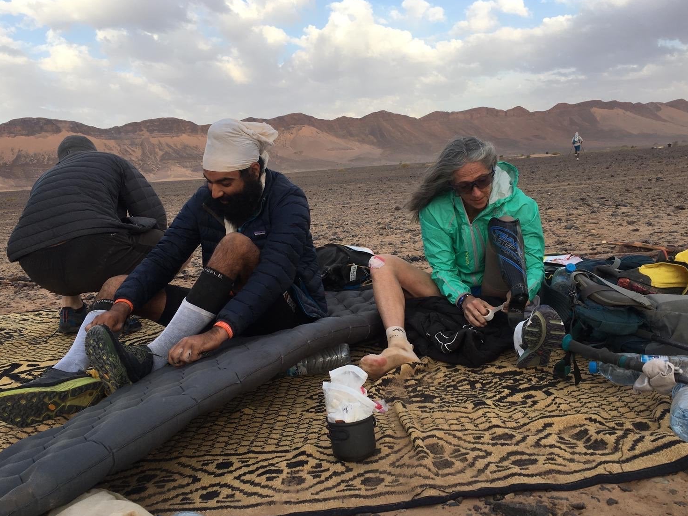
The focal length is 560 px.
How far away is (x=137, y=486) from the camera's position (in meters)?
2.23

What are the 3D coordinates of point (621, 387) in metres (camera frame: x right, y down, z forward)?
(1.34, 0.62, 2.70)

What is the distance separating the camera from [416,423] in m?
2.47

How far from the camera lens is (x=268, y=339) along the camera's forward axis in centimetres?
289

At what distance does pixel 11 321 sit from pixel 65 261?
1.62 meters

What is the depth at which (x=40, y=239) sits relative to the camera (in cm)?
381

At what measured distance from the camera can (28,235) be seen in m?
3.85

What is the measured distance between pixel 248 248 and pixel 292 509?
4.52 feet

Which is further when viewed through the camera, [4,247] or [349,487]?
[4,247]

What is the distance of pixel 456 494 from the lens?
1.96 metres

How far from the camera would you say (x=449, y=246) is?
11.5 feet

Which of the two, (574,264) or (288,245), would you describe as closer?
(288,245)

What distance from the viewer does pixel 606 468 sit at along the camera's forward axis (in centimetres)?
202

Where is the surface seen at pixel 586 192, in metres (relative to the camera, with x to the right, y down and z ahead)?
(5.48, -1.48, 12.67)

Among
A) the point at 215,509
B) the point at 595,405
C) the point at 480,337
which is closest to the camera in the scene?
the point at 215,509

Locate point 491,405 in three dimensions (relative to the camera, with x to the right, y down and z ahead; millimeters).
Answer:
(688, 688, 2605)

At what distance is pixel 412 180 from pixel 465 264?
2028 centimetres

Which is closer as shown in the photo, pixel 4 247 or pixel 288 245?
pixel 288 245

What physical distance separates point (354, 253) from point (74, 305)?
2.29 m

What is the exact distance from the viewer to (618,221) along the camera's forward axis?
7904mm

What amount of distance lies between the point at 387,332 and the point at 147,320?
2451 millimetres

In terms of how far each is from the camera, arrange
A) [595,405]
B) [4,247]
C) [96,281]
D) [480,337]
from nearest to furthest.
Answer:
[595,405]
[480,337]
[96,281]
[4,247]

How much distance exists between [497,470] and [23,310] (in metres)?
5.08
